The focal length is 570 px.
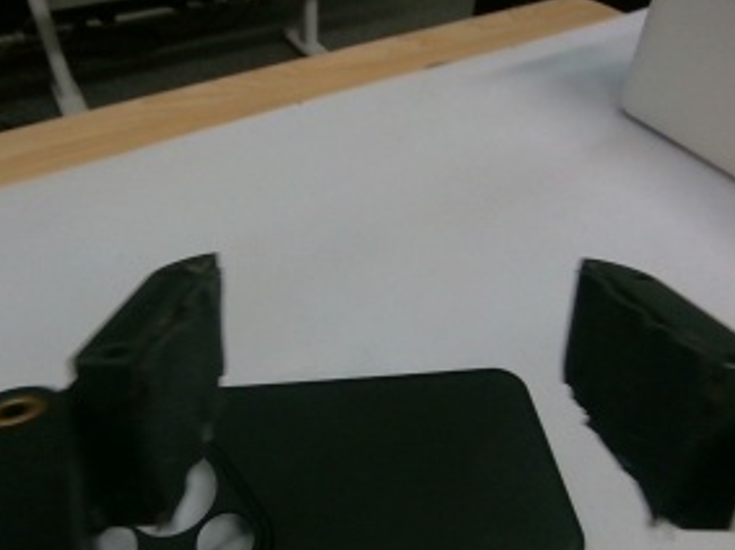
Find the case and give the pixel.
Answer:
(380, 473)

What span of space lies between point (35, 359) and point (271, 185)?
150 millimetres

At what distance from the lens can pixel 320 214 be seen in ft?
0.99

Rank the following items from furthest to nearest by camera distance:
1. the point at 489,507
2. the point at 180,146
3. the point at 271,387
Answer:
the point at 180,146, the point at 271,387, the point at 489,507

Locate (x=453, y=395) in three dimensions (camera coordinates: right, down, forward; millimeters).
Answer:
(32, 46, 214)

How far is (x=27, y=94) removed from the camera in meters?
1.57

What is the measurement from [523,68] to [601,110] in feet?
0.24

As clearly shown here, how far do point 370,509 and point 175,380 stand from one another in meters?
0.12

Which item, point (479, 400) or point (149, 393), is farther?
point (479, 400)

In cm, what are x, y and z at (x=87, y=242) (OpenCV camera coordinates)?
(-14.0, -1.6, 27.5)

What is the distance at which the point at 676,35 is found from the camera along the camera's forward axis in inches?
13.33

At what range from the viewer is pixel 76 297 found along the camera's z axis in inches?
9.84

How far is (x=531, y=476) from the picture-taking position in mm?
193

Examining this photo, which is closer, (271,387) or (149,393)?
(149,393)

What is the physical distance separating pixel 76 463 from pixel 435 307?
0.682ft

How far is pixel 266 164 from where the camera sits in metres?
0.33

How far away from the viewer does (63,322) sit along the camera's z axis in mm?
239

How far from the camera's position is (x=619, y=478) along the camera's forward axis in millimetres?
207
